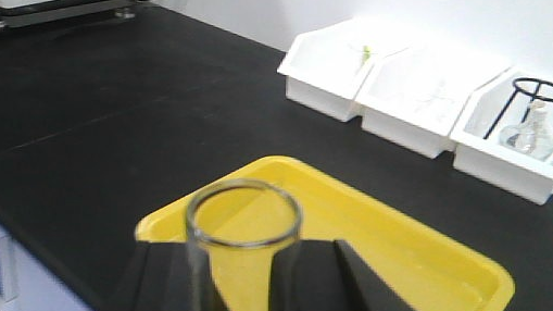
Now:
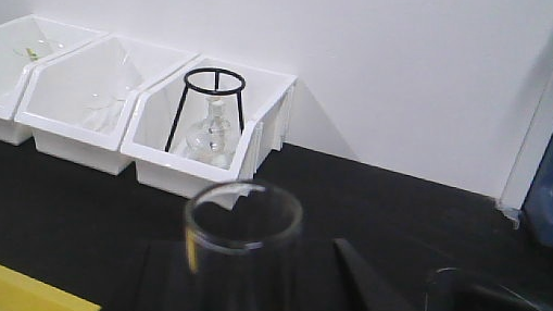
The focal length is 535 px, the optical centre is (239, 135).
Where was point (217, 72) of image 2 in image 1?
[541, 83]
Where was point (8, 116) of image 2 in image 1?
[350, 97]
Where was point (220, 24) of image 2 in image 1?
[538, 41]
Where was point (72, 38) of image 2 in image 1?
[386, 42]
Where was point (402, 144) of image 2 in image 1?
out of view
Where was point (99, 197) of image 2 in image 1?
[424, 172]
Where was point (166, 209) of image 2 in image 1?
[485, 192]
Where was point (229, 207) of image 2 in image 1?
on the gripper
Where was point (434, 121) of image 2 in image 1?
out of view
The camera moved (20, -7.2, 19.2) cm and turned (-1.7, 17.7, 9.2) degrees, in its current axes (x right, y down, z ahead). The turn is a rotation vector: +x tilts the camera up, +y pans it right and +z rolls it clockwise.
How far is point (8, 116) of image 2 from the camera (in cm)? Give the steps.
Same point in image 1: (350, 97)
Lens distortion: small
Without the rotation = (350, 97) rotated by (1.7, -17.7, -9.2) degrees = (175, 78)
Disparity in x = 175 − 8 = 167 px
Pixels from centre = 175 − 239 = -64 px
Depth = (focal length × move right − pixels from centre × move ahead) ÷ disparity = (535 × 20 − (-64) × 19.2) ÷ 167 = (10700 − (-1228.8)) ÷ 167 = 11928.8 ÷ 167 = 71.4 cm
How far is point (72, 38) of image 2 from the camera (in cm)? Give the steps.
Same point in image 1: (386, 42)
Lens distortion: small
Without the rotation = (386, 42) rotated by (1.7, -17.7, -9.2) degrees = (201, 20)
Disparity in x = 201 − 72 = 129 px
Pixels from centre = 201 − 239 = -38 px
Depth = (focal length × move right − pixels from centre × move ahead) ÷ disparity = (535 × 20 − (-38) × 19.2) ÷ 129 = (10700 − (-729.6)) ÷ 129 = 11429.6 ÷ 129 = 88.6 cm
